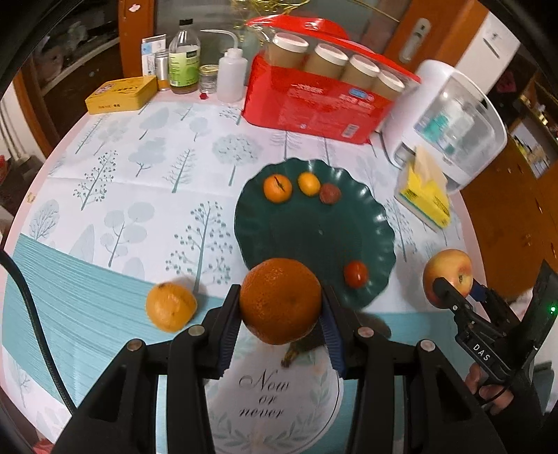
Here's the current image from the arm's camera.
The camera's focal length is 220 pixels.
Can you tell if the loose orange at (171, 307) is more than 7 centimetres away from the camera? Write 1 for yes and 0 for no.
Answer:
1
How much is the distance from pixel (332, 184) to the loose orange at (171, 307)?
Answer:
approximately 27.1 centimetres
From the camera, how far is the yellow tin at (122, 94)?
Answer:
approximately 30.2 centimetres
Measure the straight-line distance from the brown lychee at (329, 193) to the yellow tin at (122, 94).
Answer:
approximately 48.9 centimetres
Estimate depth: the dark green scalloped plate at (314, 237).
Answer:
approximately 29.5 centimetres
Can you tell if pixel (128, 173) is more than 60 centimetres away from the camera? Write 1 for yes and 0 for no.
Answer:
0
